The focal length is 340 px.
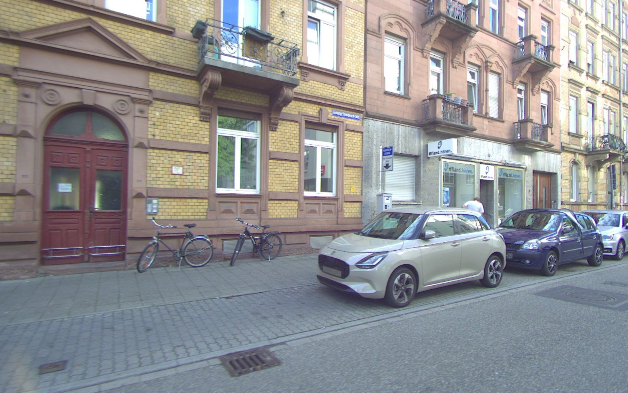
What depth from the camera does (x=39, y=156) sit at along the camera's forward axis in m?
6.85

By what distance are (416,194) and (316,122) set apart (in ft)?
15.4

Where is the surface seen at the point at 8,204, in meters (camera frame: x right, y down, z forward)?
(-5.73, 0.14, 6.39)

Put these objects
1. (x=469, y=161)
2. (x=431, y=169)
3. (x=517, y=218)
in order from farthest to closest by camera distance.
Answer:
(x=469, y=161), (x=431, y=169), (x=517, y=218)

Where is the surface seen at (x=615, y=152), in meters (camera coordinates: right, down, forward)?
(17.65, -2.49, 19.29)

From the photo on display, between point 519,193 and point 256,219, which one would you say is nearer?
point 256,219

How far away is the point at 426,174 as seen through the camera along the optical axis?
12285mm

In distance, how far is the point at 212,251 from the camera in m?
8.14

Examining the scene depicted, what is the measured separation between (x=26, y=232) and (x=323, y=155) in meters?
8.30

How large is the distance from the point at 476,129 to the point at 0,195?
15.1m

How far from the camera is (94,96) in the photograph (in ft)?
23.3

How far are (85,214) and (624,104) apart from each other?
31.2 m

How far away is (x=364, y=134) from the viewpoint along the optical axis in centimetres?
1079

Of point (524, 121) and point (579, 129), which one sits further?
point (579, 129)

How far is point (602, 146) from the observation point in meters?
18.4

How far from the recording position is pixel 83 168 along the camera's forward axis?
23.7 feet

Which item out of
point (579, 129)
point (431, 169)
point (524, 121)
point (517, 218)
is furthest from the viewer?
point (579, 129)

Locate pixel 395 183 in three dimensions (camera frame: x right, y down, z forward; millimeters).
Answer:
(2867, -433, 11826)

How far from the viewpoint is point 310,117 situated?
385 inches

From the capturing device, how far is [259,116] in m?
9.06

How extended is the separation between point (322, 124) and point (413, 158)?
4.04 metres

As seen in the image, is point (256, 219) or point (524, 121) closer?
point (256, 219)

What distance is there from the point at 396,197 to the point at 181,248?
746 cm
